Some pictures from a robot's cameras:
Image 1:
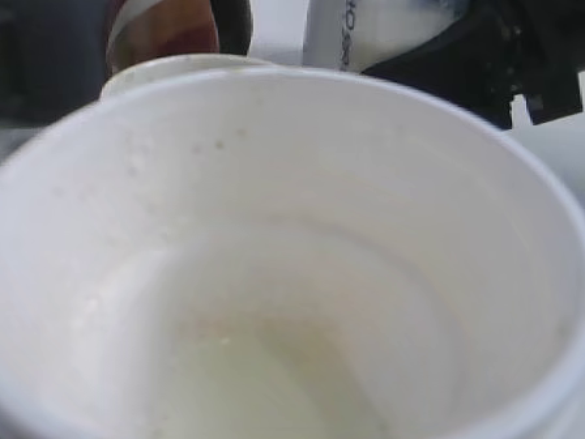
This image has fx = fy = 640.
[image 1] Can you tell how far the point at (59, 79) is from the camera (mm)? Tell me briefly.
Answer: About 365 millimetres.
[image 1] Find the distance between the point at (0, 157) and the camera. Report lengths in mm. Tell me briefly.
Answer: Approximately 346 millimetres.
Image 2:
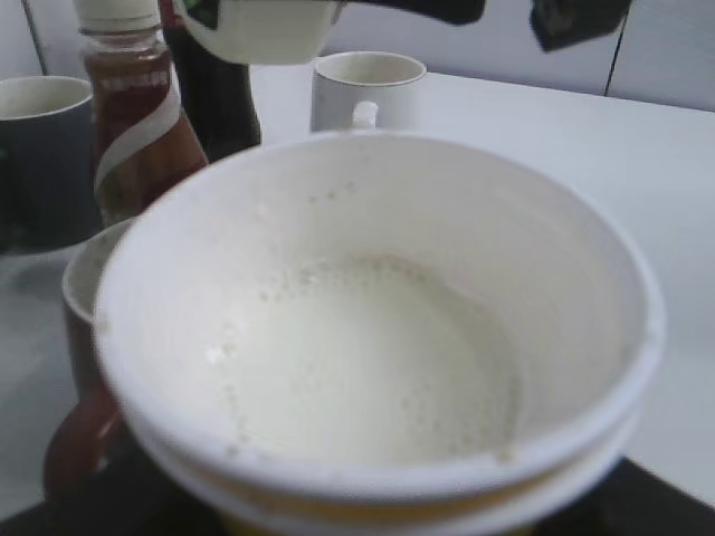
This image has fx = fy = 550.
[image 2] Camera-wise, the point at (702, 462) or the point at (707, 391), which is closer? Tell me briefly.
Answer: Should be the point at (702, 462).
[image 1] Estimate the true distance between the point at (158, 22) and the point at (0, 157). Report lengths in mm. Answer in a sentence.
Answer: It's about 127 millimetres.
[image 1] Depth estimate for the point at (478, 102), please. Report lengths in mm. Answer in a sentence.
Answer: I'd estimate 287 millimetres.
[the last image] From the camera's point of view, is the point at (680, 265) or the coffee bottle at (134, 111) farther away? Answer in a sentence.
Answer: It's the point at (680, 265).
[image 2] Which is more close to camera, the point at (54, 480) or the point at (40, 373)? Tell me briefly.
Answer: Going with the point at (54, 480).
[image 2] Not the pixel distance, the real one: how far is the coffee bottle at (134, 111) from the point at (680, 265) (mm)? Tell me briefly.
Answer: Approximately 326 millimetres.
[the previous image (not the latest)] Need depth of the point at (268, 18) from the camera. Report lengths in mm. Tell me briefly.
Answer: About 574 millimetres.
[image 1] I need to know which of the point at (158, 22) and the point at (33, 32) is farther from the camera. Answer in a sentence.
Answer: The point at (33, 32) is further away.
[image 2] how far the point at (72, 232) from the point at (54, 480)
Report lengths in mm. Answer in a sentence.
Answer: It's about 222 millimetres.
